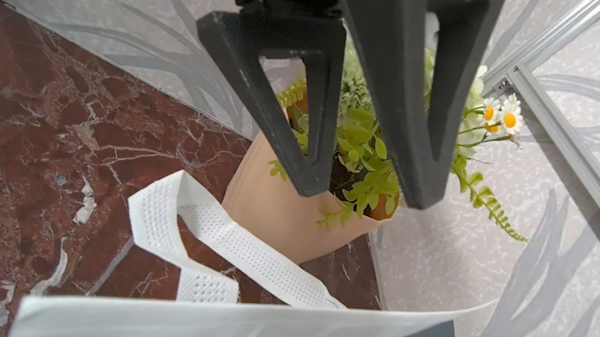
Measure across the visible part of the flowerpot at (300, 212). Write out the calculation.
Physical span ≈ 16.3 cm
Edges: (236, 171), (347, 242)
Apparent span = sqrt((347 - 236)^2 + (242 - 171)^2) = 132 px
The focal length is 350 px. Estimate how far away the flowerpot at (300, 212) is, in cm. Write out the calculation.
Distance = focal length * physical span / apparent span = 350 * 16.3 / 132 = 43.2 cm
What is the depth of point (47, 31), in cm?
43.5
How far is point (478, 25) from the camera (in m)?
0.117
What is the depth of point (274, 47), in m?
0.144
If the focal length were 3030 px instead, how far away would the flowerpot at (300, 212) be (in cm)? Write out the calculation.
Distance = focal length * physical span / apparent span = 3030 * 16.3 / 132 = 374.2 cm
